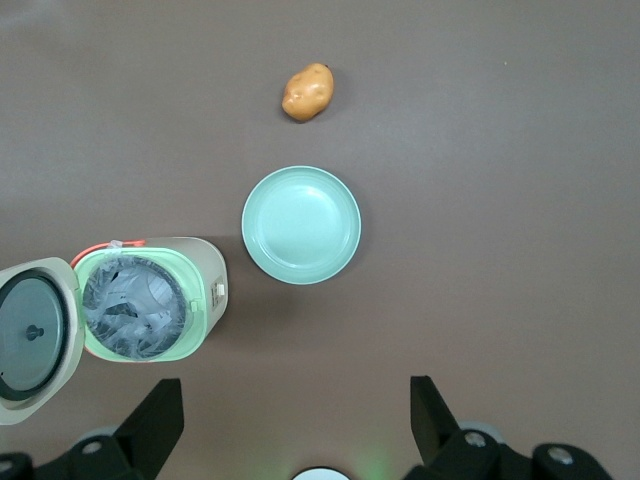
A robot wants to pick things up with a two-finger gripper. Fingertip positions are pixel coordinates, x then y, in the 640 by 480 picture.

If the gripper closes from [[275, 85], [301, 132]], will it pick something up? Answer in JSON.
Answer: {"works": false, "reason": "slips"}

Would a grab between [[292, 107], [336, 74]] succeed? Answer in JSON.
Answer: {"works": false, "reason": "finger_hits_object"}

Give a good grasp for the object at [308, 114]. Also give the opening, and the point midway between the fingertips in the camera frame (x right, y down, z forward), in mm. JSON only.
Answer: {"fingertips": [[294, 71], [323, 117]], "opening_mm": 85, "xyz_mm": [-24, -234, 616]}

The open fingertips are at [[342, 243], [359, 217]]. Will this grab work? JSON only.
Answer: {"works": false, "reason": "too_narrow"}

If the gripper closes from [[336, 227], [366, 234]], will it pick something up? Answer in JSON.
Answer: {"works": true}

